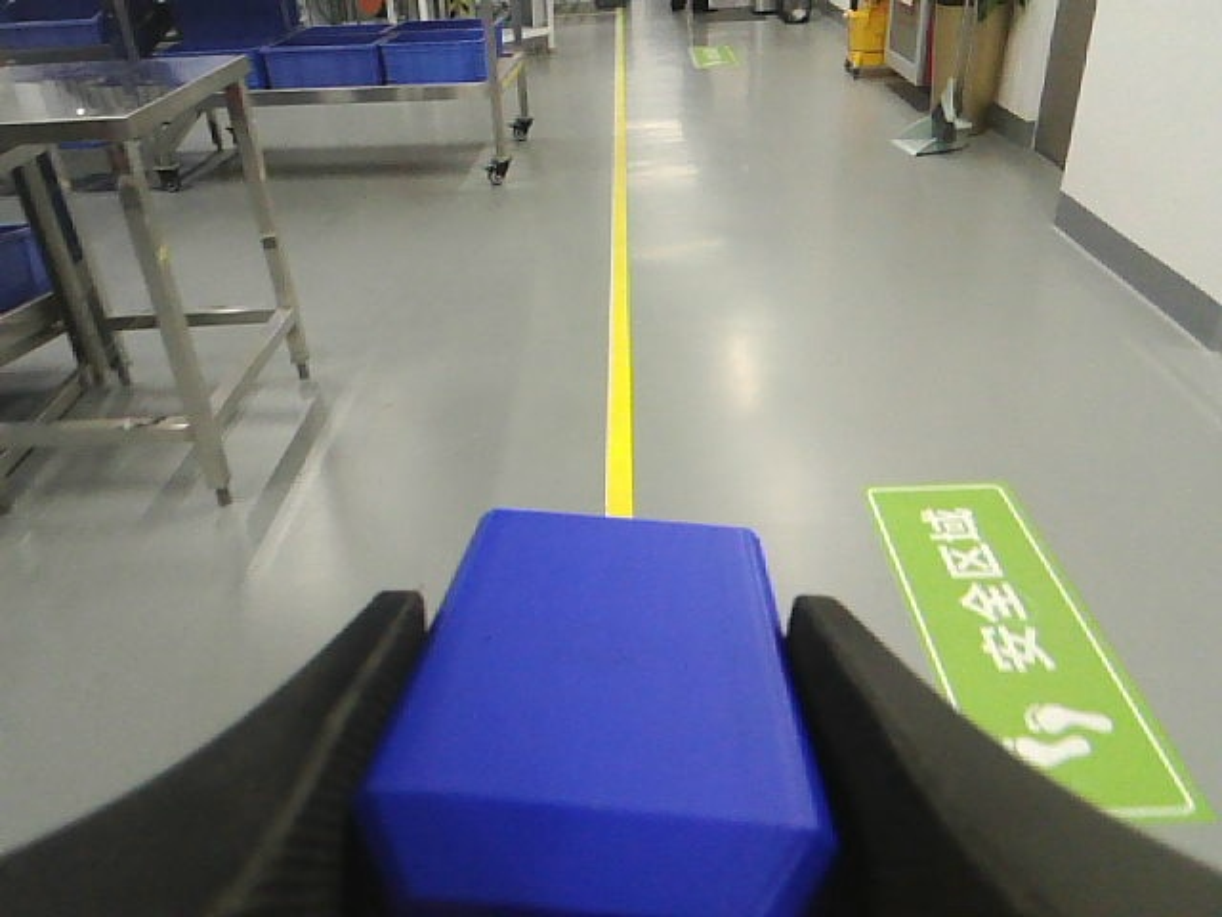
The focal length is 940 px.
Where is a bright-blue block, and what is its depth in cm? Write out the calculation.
Position in the image: (596, 753)
Endpoints: (398, 711), (798, 715)
Apparent size = √((798 - 398)² + (715 - 711)²) = 400 px
Physical size ≈ 4.0 cm
Distance from the camera = focal length × physical size / apparent size = 940 × 4.0 / 400 = 9.4 cm
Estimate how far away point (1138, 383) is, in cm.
220.9
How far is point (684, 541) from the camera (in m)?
0.127
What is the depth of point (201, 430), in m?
1.844
